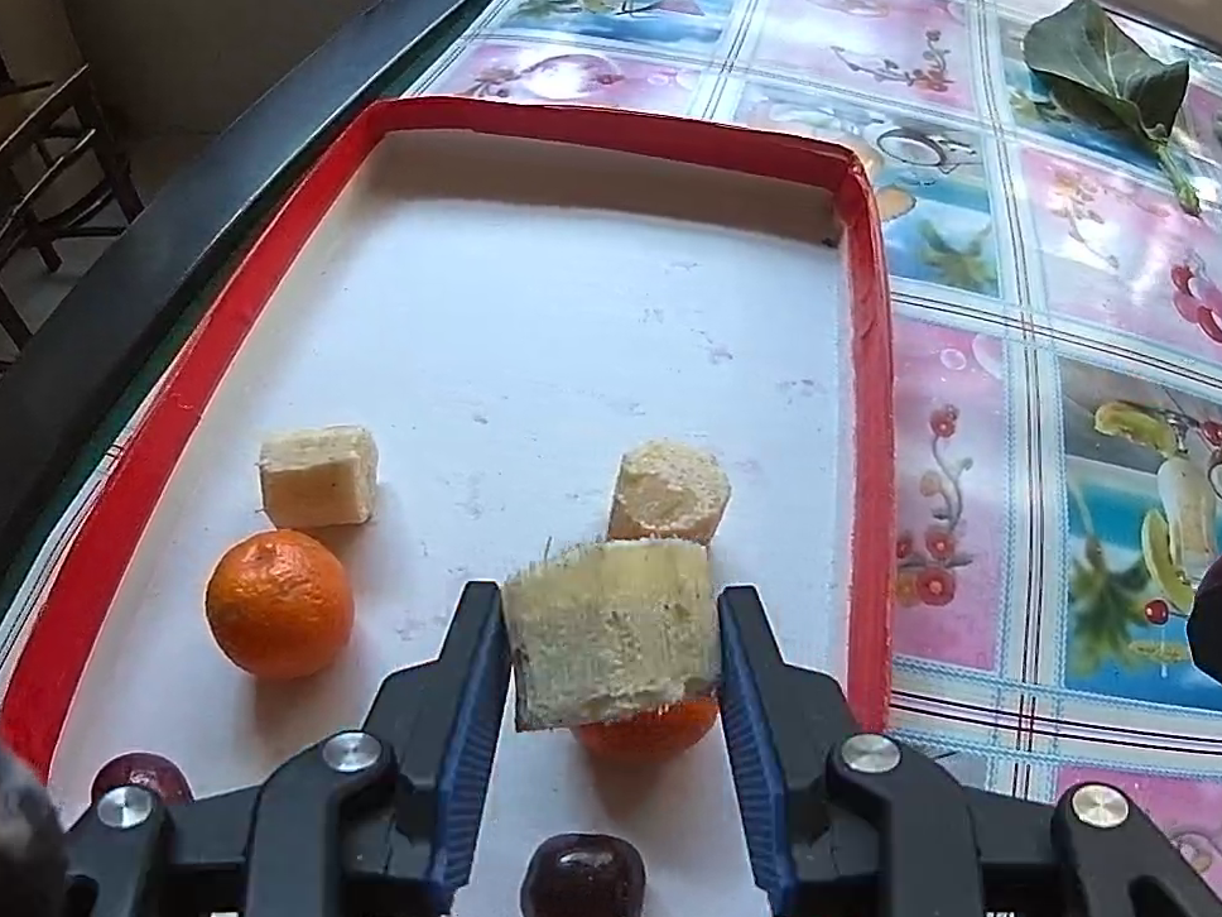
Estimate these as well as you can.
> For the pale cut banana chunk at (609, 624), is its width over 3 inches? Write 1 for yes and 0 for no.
0
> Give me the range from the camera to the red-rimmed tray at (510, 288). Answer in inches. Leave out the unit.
10.5
